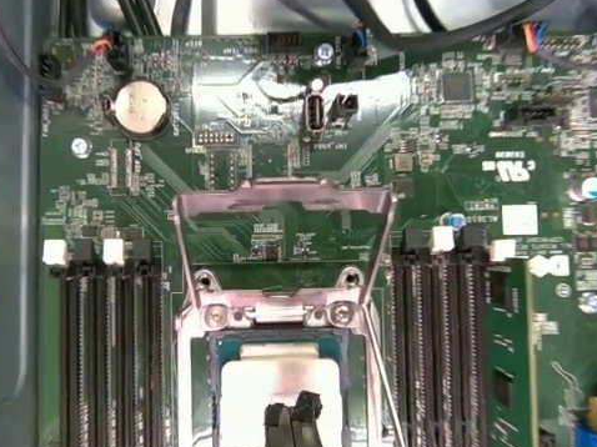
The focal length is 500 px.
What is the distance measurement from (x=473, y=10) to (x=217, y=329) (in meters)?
0.171

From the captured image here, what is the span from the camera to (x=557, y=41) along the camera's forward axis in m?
0.204

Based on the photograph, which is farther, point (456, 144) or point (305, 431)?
point (456, 144)

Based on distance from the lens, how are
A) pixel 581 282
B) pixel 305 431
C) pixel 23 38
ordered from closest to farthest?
pixel 305 431
pixel 23 38
pixel 581 282

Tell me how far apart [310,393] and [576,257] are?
119 mm

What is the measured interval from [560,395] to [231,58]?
0.597ft

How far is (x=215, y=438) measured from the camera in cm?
18.2

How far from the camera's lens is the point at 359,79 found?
196 mm

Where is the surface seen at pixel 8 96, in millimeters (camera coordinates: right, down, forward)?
(-101, -44, 164)

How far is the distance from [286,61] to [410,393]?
0.445 feet

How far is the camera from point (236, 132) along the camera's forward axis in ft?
0.626

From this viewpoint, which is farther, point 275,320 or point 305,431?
point 275,320

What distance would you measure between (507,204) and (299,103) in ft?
0.297

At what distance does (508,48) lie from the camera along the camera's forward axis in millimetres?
202

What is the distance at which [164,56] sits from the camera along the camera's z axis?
0.623ft

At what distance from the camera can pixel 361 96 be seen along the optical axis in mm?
196

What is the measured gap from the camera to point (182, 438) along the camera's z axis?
0.595 ft

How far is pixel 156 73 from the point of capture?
18.9 centimetres

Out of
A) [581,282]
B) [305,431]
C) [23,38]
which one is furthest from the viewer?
[581,282]

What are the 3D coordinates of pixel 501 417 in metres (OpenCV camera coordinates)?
(0.071, 0.068, 0.178)

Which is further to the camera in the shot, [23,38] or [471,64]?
[471,64]

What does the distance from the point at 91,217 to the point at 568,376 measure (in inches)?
7.60

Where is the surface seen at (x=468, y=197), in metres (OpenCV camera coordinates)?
(0.066, -0.010, 0.198)
